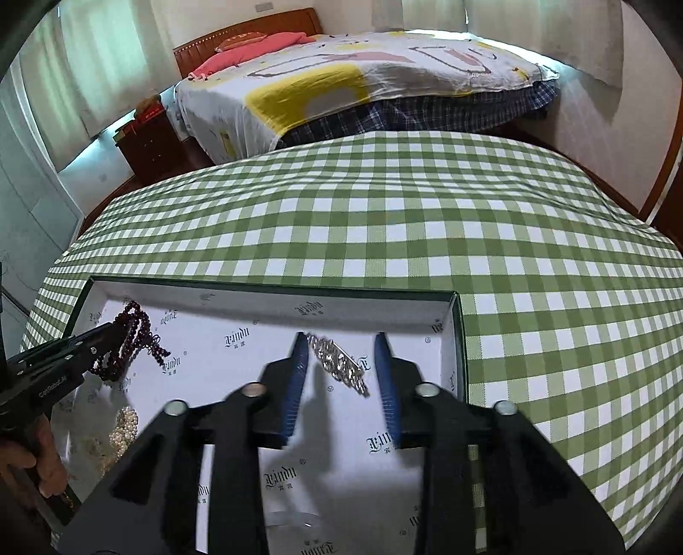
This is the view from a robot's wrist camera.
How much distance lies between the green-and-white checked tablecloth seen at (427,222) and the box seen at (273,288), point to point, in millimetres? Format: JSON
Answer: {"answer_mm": 119}
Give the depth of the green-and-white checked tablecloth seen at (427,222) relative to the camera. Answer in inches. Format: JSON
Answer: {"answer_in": 7.3}
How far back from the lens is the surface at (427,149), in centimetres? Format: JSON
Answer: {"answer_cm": 28.4}
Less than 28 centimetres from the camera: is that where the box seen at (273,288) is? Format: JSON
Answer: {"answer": true}
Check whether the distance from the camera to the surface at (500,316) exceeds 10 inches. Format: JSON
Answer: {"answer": false}
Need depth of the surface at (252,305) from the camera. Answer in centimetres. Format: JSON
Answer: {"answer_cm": 15.3}
